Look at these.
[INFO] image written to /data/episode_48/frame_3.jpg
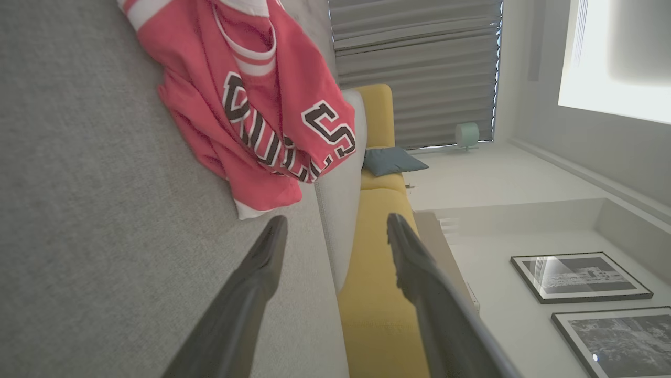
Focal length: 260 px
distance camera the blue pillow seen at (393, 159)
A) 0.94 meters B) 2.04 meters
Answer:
B
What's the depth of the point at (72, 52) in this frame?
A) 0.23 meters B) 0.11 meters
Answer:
B
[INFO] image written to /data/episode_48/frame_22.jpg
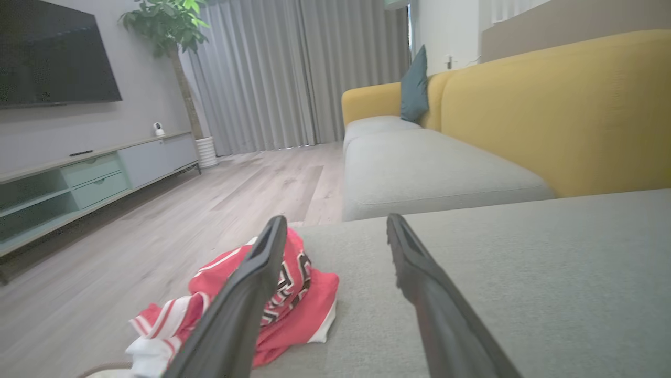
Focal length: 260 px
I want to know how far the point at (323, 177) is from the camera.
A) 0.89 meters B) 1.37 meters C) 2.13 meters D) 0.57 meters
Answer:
C
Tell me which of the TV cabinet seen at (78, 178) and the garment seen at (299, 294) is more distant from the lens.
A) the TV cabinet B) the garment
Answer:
A
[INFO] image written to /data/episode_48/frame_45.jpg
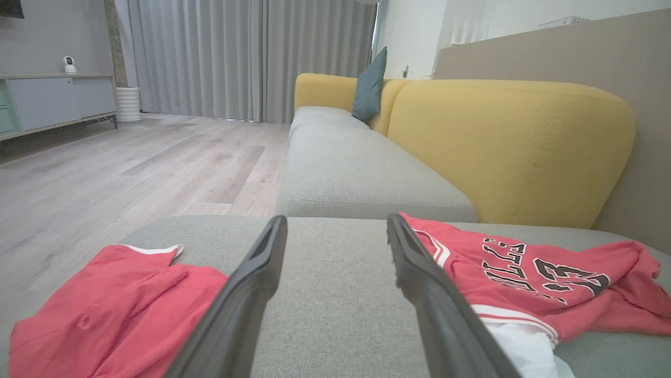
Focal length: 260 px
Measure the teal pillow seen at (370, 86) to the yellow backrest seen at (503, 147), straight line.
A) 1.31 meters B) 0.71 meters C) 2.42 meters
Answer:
A
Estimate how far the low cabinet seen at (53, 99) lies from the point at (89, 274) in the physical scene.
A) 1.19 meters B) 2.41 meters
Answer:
B
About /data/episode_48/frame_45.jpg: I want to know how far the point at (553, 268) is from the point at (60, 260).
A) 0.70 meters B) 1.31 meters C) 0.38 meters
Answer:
B
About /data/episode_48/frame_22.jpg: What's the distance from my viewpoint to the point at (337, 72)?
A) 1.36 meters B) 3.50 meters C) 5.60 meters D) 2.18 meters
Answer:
B
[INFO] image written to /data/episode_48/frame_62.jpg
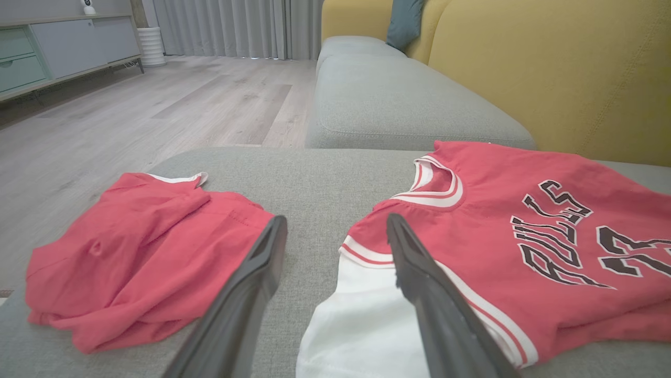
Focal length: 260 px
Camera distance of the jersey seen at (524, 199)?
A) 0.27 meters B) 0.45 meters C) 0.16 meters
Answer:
A
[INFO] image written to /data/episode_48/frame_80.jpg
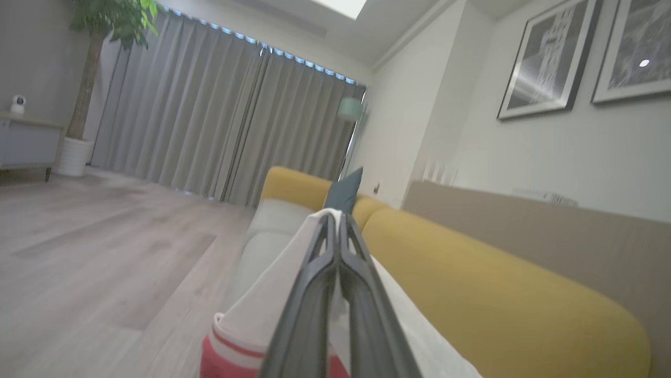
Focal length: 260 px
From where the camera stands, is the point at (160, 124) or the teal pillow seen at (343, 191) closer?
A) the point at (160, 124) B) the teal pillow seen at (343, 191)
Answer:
B
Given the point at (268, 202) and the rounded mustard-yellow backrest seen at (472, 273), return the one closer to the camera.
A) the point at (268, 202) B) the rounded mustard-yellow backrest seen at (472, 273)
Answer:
B
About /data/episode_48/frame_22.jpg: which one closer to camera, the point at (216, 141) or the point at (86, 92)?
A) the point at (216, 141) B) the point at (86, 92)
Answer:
B
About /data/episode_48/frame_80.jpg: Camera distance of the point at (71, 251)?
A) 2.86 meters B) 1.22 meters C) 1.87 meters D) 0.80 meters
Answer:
B
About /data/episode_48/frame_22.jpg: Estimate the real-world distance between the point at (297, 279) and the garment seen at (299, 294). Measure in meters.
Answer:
0.03 meters
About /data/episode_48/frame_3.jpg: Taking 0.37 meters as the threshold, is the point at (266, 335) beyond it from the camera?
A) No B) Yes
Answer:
A
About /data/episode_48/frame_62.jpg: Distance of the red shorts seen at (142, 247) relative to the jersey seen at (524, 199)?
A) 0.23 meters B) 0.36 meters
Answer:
B
